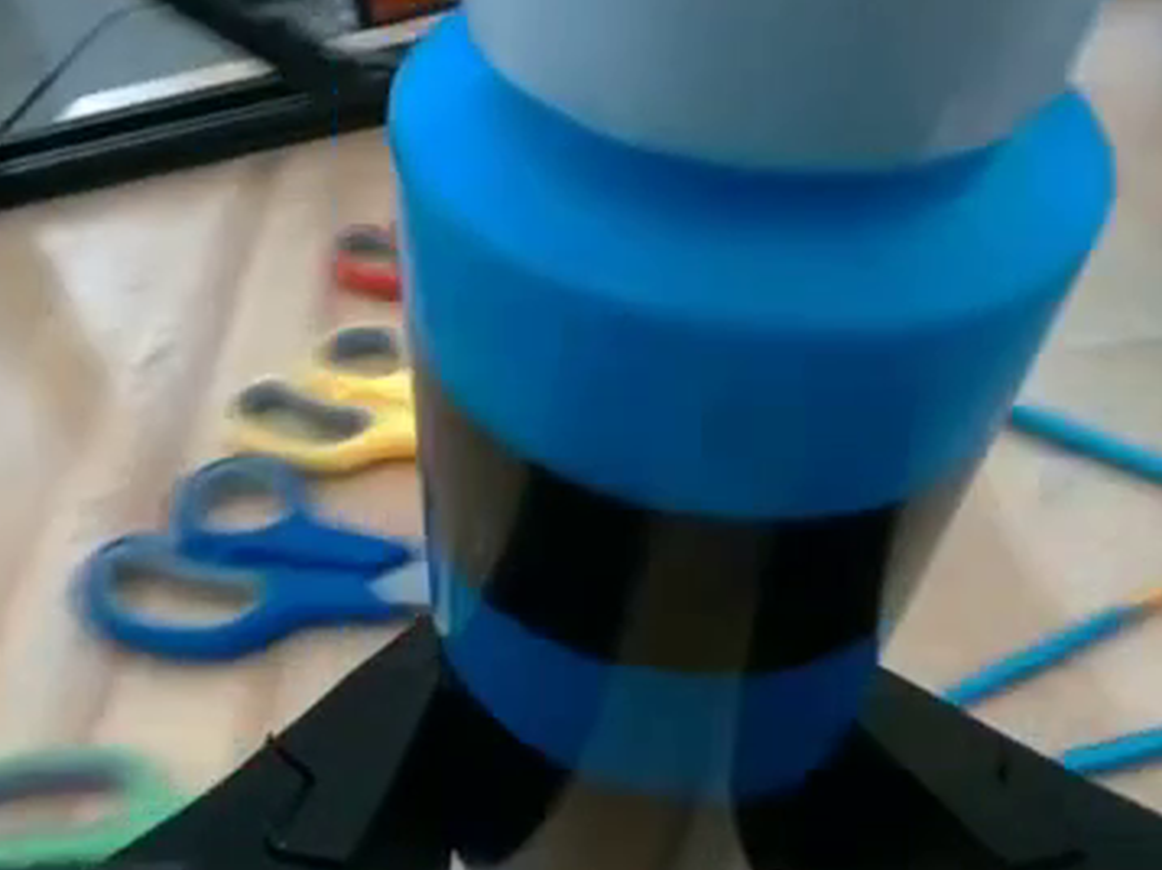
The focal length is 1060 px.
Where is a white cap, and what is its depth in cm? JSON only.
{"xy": [764, 27], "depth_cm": 4.1}
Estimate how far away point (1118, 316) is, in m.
0.32
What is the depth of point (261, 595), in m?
0.29
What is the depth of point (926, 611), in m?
0.25
